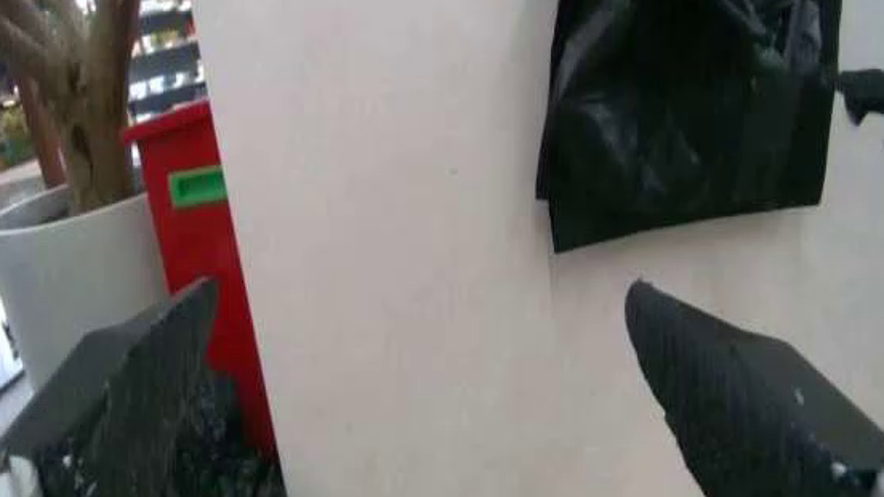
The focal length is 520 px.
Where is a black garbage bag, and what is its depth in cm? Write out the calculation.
Position in the image: (699, 20)
Edges: (551, 67), (834, 91)
Size in the image = √((834 - 551)² + (91 - 67)²) = 284 px
Physical size ≈ 30.8 cm
Distance from the camera = focal length × physical size / size in the image = 520 × 30.8 / 284 = 56.4 cm
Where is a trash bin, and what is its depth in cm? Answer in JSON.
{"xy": [176, 141], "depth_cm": 75.2}
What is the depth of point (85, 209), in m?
0.939
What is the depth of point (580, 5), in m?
0.517
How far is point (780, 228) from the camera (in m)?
0.629
